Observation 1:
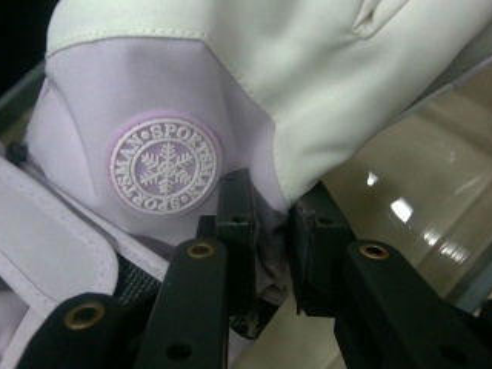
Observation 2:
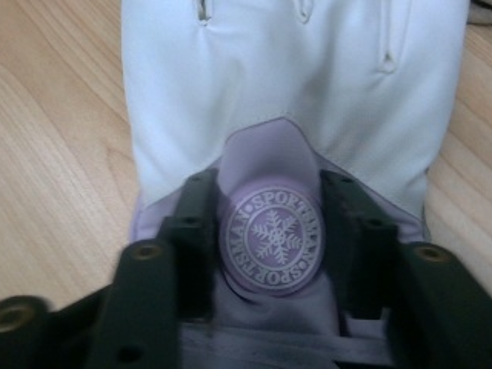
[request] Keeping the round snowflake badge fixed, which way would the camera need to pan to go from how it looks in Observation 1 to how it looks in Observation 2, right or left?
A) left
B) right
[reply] A) left
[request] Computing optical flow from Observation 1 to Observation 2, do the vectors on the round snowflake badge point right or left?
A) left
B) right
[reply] B) right
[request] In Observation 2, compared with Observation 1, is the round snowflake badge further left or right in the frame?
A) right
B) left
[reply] A) right
